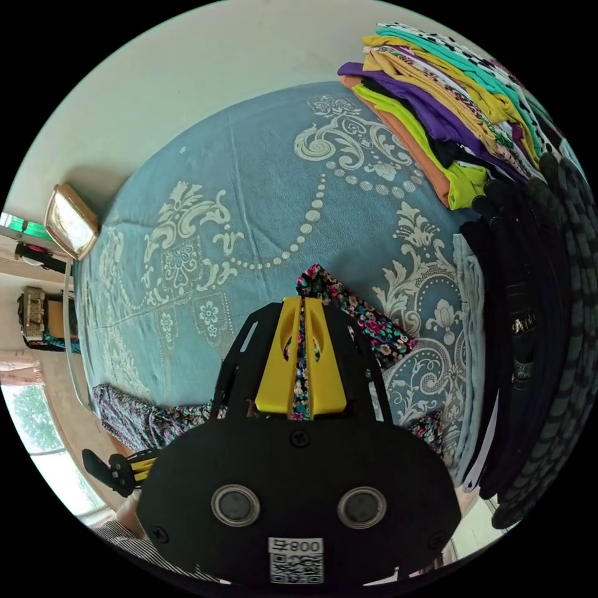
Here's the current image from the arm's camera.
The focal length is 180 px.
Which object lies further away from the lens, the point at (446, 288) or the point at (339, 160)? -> The point at (339, 160)
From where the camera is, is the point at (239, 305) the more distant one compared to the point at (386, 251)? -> Yes
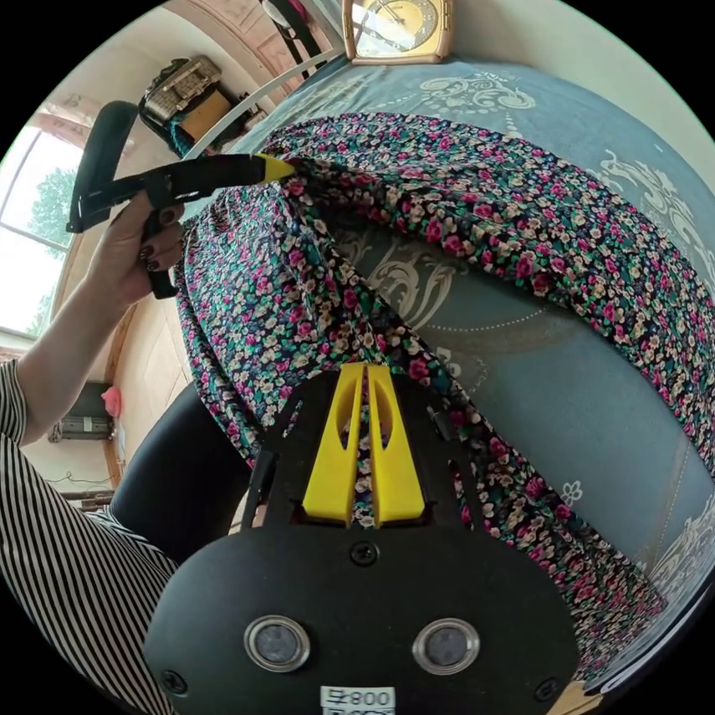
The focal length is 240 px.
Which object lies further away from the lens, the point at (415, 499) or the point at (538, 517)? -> The point at (538, 517)
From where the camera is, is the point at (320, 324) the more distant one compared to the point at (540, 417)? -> Yes
